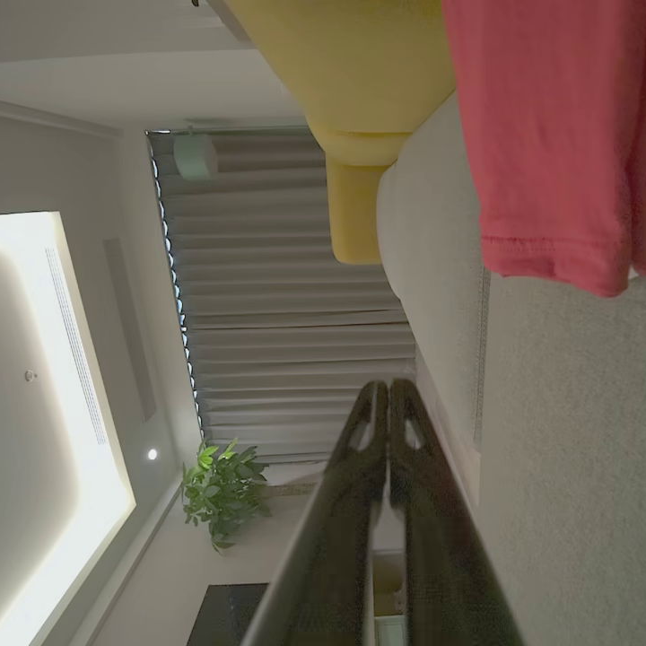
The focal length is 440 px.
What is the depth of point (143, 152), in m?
3.27
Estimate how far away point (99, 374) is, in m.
3.06
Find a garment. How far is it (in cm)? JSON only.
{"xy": [589, 73], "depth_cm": 13.9}
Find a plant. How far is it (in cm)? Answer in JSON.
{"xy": [222, 483], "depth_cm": 327.9}
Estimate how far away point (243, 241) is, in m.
3.56
